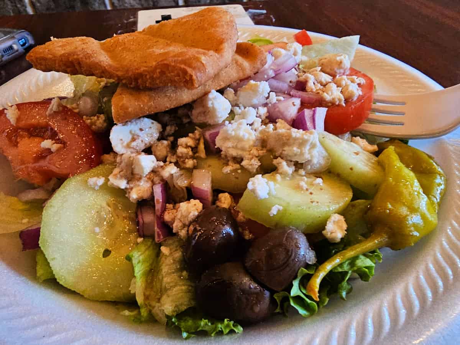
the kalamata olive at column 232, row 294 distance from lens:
0.17 metres
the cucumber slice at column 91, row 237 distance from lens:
0.20 metres
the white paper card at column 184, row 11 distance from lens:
0.42 metres
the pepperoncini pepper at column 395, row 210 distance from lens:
0.18 metres
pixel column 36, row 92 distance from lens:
0.28 metres
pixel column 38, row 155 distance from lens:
0.22 metres
